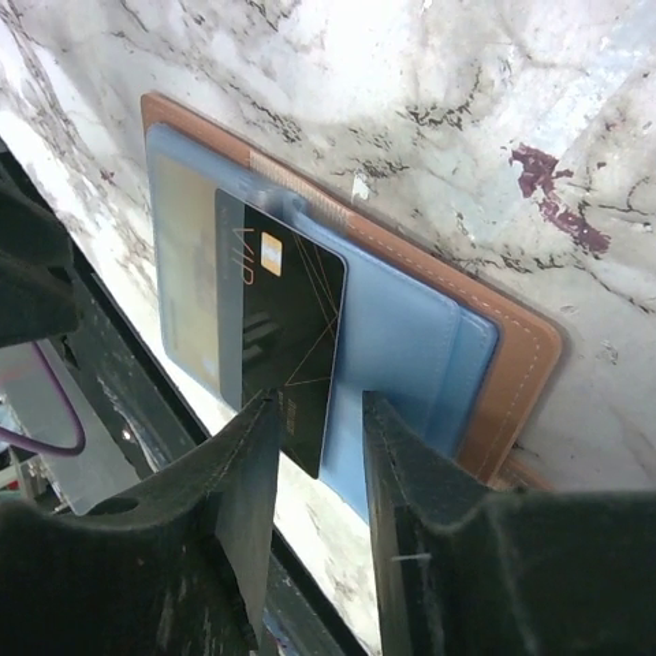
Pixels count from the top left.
Is the dark VIP card near [280, 283] still farther away than 14 mm along the line the tool tip is pointing? Yes or no?
yes
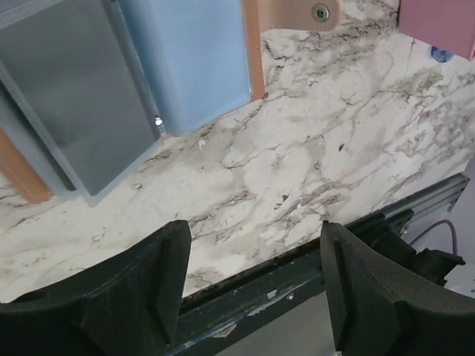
Is the pink tray near [461, 5] still farther away than 440 mm along the line the tool tip is pointing? Yes or no?
no
